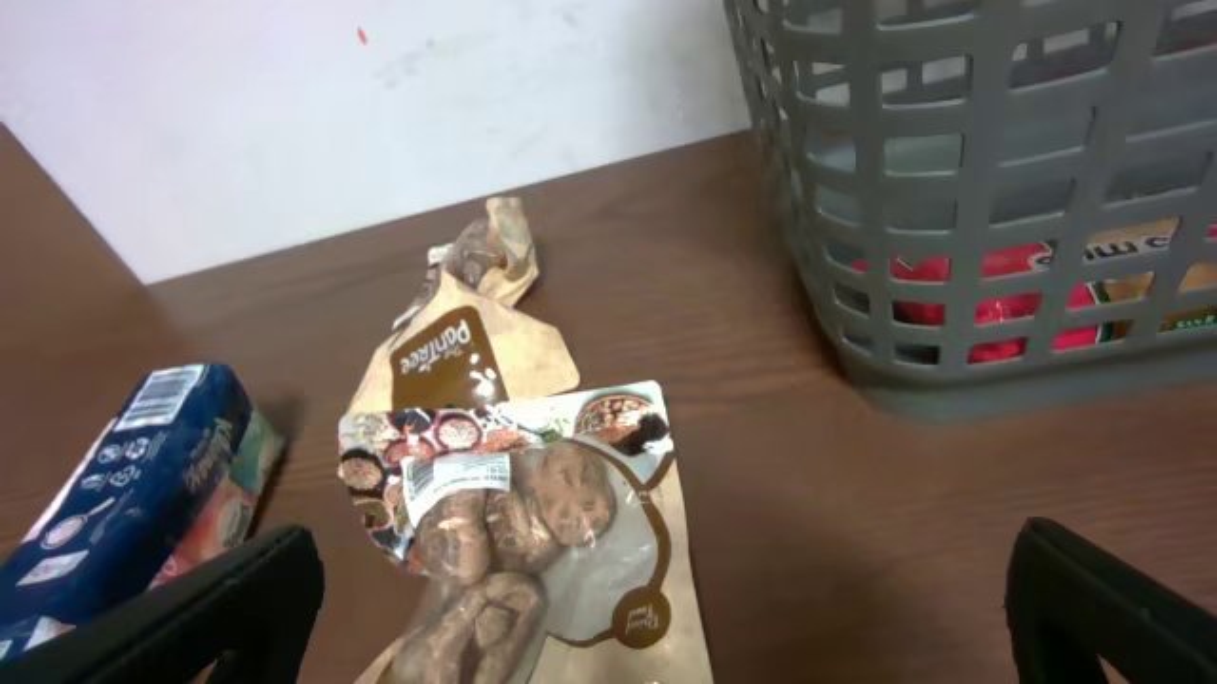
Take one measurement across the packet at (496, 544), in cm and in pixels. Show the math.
Actual size: about 12.7 cm
Edge pixels: (389, 552), (685, 531)
Size in the image = sqrt((685 - 389)^2 + (552 - 531)^2) = 297 px
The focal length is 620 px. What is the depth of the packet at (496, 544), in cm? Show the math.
Distance = focal length * actual size / size in the image = 620 * 12.7 / 297 = 26.5 cm
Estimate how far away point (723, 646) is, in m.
0.235
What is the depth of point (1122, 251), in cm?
21.2
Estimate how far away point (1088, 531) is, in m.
0.233
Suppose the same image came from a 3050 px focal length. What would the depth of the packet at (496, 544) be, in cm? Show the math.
Distance = focal length * actual size / size in the image = 3050 * 12.7 / 297 = 130.4 cm
